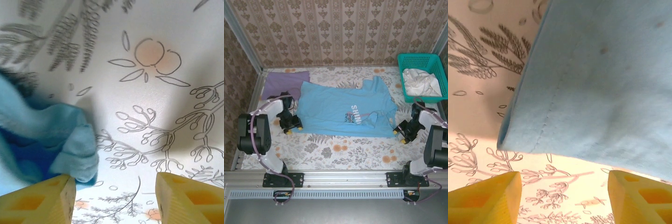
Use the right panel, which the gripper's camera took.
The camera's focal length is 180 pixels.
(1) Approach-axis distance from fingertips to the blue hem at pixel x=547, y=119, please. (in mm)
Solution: 16 mm
